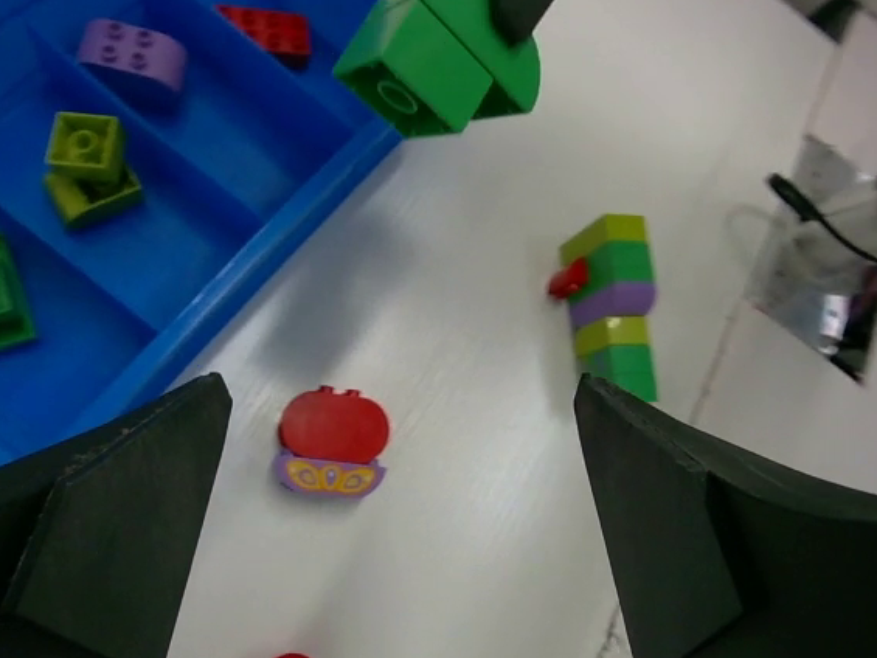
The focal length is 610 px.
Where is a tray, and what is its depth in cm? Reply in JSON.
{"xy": [263, 148], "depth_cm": 40.9}
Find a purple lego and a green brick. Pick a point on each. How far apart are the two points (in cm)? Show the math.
Purple lego: pixel (138, 62), depth: about 35.4 cm
Green brick: pixel (87, 140), depth: about 33.7 cm
Difference in the image plane: about 5.4 cm
Depth difference = 35.4 - 33.7 = 1.7 cm
Distance = sqrt(difference in the image plane^2 + depth difference^2) = sqrt(5.4^2 + 1.7^2) = 5.7 cm
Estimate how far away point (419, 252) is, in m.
0.43
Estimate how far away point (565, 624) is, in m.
0.39
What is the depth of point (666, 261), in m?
0.49
